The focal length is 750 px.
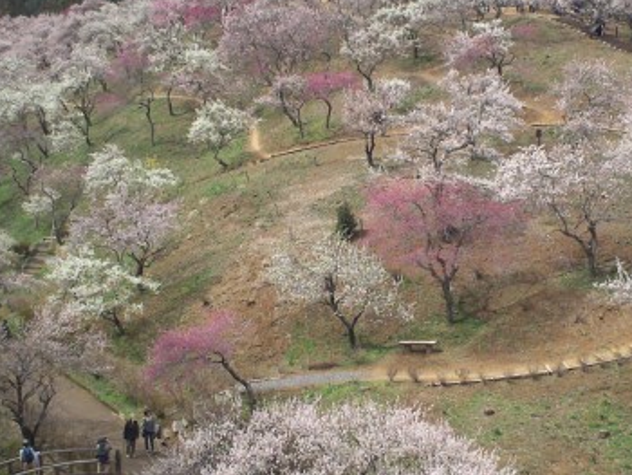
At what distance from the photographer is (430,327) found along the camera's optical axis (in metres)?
27.6

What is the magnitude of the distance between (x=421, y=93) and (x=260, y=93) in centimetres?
1096

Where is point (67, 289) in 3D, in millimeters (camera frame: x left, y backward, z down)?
(10164, -32568, 2062)

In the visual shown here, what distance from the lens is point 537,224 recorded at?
3124 cm

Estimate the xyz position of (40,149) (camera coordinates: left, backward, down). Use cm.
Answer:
(1693, -4801, -558)

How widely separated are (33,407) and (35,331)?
12.6 feet

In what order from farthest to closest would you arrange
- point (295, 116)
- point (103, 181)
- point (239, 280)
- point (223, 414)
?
point (295, 116), point (103, 181), point (239, 280), point (223, 414)

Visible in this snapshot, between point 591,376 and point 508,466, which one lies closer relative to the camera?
point 508,466

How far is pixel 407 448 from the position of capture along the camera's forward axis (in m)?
16.2

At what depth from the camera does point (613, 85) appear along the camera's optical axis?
119 feet

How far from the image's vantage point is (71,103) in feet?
176

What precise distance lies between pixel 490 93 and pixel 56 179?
24.4 meters

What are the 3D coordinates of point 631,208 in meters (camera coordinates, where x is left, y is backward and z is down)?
(-13.20, -30.55, -1.18)

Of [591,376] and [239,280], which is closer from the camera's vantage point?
[591,376]

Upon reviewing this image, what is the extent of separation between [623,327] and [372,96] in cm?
1697

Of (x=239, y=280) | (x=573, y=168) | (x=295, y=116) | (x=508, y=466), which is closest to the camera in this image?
(x=508, y=466)

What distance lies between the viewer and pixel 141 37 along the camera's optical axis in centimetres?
5115

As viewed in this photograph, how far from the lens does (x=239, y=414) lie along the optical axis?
21.5 metres

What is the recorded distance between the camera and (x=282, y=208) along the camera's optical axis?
35.3 meters

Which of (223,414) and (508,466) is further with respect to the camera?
(223,414)

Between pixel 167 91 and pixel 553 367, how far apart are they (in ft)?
122

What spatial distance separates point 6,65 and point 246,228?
30715 millimetres

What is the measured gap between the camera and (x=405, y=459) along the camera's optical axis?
54.5 feet
